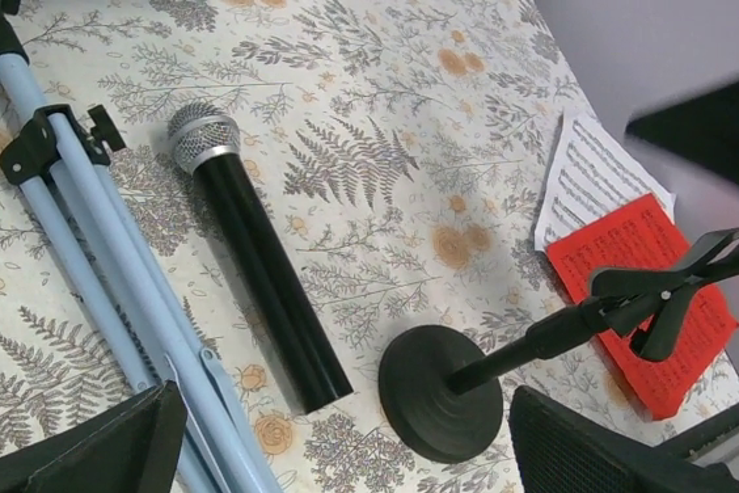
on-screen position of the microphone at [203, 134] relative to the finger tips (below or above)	Above
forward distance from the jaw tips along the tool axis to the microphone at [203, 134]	0.257 meters
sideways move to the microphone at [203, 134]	Left 0.098 meters
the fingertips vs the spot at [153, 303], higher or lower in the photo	Lower
